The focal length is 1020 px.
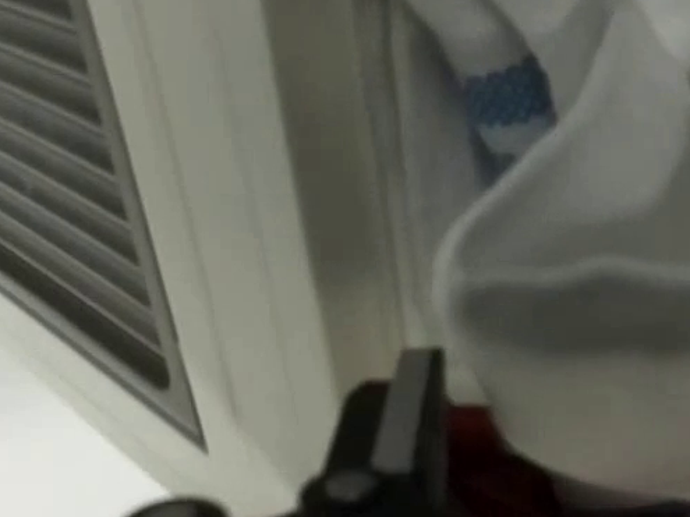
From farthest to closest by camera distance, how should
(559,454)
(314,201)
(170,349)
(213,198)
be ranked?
(170,349) > (213,198) > (314,201) > (559,454)

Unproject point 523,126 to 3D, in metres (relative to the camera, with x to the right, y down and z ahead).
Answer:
(0.027, -0.020, 0.153)

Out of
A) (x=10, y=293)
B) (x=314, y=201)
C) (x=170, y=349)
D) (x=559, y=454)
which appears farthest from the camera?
(x=10, y=293)

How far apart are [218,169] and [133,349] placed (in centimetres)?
10.0

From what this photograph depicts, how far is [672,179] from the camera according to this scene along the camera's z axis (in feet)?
0.427

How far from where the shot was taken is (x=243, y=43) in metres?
0.162

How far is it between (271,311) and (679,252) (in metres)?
0.084

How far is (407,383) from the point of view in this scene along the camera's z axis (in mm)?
142

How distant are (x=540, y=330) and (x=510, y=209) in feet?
0.055

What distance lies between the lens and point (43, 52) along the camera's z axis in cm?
25.3

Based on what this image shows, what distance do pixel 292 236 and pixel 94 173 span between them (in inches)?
3.65

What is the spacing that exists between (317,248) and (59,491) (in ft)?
1.347

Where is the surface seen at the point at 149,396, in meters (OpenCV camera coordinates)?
(-0.048, 0.035, 0.268)

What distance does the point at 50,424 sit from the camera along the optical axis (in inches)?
20.77

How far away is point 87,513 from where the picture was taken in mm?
553

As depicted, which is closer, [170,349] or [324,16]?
[324,16]

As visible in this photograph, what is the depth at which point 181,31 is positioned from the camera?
178 millimetres

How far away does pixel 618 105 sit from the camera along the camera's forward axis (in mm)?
128

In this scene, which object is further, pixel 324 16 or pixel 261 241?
pixel 261 241

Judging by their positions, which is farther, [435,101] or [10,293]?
[10,293]

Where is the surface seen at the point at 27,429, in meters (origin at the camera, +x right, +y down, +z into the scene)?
(-0.149, 0.082, 0.521)

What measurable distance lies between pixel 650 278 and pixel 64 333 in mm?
220

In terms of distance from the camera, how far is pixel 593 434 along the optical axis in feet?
0.466
